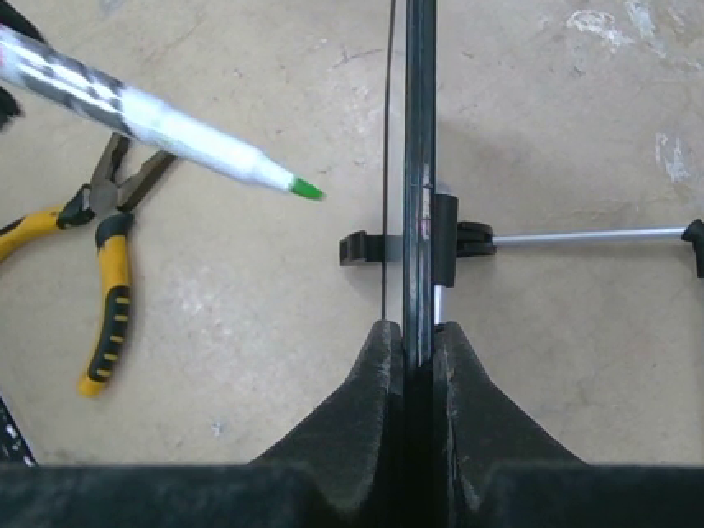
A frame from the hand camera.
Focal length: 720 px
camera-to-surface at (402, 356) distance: 12.0 centimeters
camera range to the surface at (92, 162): 41.8 centimeters
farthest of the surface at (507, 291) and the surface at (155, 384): the surface at (155, 384)
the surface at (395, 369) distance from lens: 11.4 centimeters
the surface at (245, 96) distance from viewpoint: 39.3 centimeters
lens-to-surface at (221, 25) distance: 40.3 centimeters
